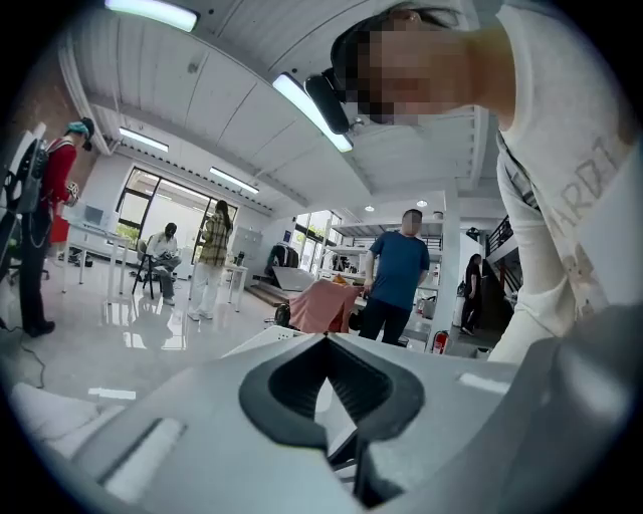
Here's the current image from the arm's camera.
distance camera the spot at (298, 287)
Tell me briefly.
Answer:
The distance from the camera to the spot at (298, 287) is 15.3 feet.
distance camera the spot at (244, 327)
Tell me briefly.
Answer:
The distance from the camera to the spot at (244, 327) is 6.0 feet.
distance camera the spot at (213, 203)
Tell me briefly.
Answer:
The distance from the camera to the spot at (213, 203) is 13.3 feet.
distance camera the spot at (237, 247)
Tell me briefly.
Answer:
The distance from the camera to the spot at (237, 247) is 13.5 feet.
distance camera the spot at (292, 281)
Tell me briefly.
Answer:
The distance from the camera to the spot at (292, 281) is 15.6 feet.
